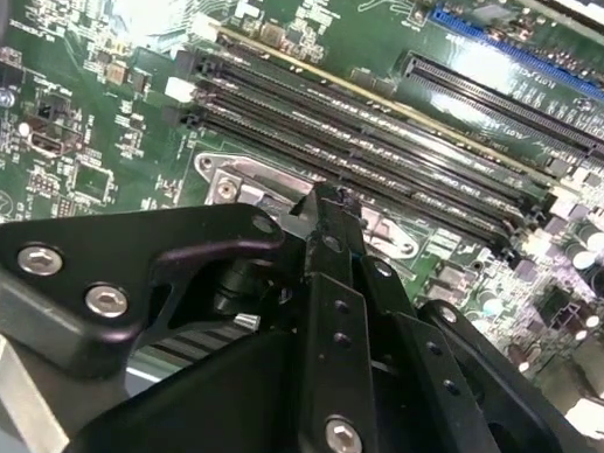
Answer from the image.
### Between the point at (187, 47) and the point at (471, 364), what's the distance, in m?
0.15 m

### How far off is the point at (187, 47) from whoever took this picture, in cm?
18 cm

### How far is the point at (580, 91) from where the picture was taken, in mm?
171 mm

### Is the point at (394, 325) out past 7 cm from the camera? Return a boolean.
true

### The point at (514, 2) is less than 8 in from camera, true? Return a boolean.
true

